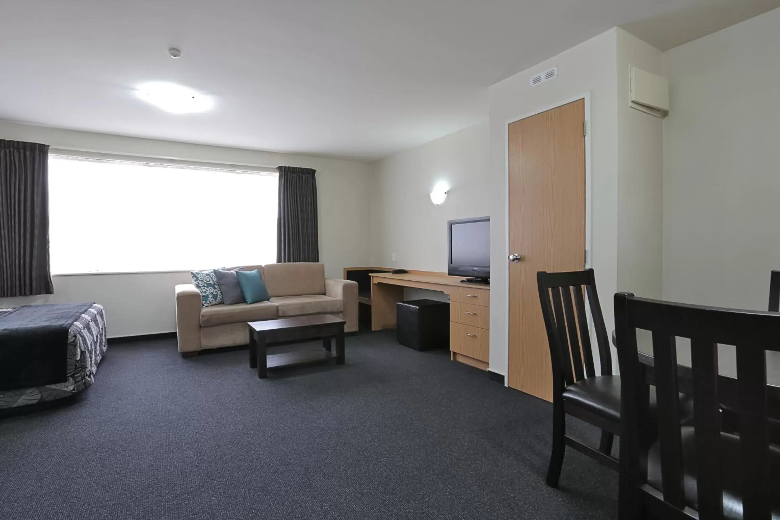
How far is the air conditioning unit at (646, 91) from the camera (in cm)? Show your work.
Edge pixels: (631, 66), (665, 116)
True size: about 38.7 cm
Size in pixels = sqrt((665 - 631)^2 + (116 - 66)^2) = 60 px
Focal length: about 390 px
Depth = focal length * true size / size in pixels = 390 * 38.7 / 60 = 251.6 cm
